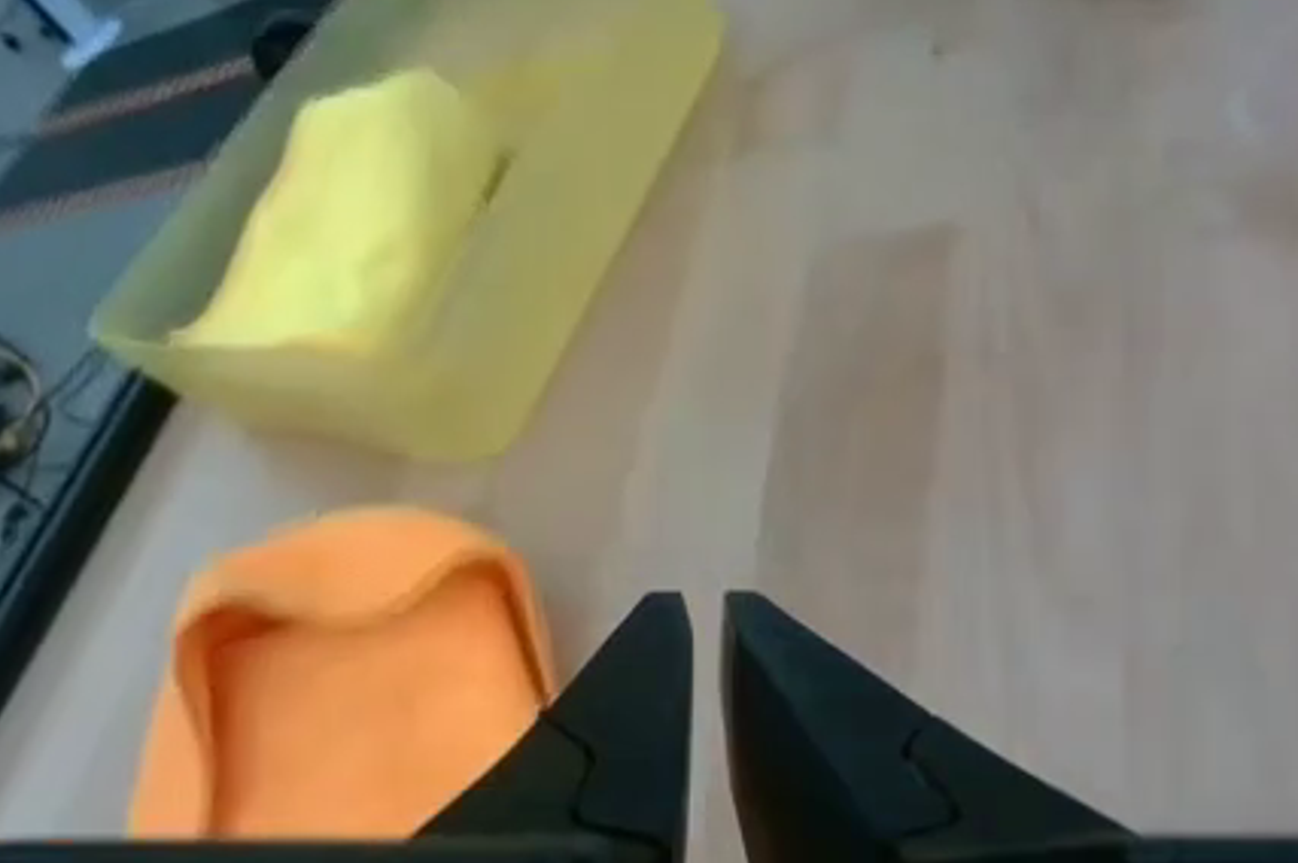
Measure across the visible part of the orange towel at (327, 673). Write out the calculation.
True size ≈ 10.2 cm
Edge pixels: (171, 673), (548, 673)
Size in pixels = 548 - 171 = 377 px
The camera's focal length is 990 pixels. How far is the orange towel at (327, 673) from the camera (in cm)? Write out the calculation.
Depth = focal length * true size / size in pixels = 990 * 10.2 / 377 = 26.8 cm
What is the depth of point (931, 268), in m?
0.31
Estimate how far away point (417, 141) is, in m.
0.40
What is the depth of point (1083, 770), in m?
0.21
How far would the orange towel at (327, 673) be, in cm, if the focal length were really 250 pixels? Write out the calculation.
Depth = focal length * true size / size in pixels = 250 * 10.2 / 377 = 6.8 cm
